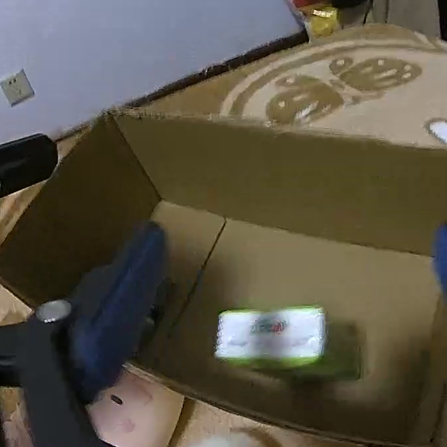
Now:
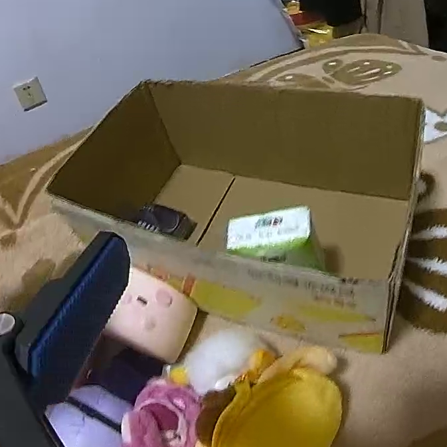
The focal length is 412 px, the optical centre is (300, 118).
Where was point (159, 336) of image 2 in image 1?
[139, 437]
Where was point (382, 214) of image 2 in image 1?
[408, 276]
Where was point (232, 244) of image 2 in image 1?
[220, 351]
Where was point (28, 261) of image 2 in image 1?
out of view
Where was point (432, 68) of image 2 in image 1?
out of view
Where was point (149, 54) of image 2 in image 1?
[140, 41]
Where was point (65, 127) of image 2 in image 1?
[54, 121]
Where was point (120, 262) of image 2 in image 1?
on the gripper
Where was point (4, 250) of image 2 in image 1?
out of view
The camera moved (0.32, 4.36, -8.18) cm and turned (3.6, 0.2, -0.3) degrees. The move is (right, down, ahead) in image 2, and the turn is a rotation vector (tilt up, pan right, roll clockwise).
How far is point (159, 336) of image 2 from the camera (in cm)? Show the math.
In image 1: (139, 437)
Lens distortion: too large to triangulate
Depth ≈ 23.7 cm
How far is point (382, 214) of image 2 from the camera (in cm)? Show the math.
In image 1: (408, 276)
Lens distortion: too large to triangulate
Depth ≈ 33.5 cm
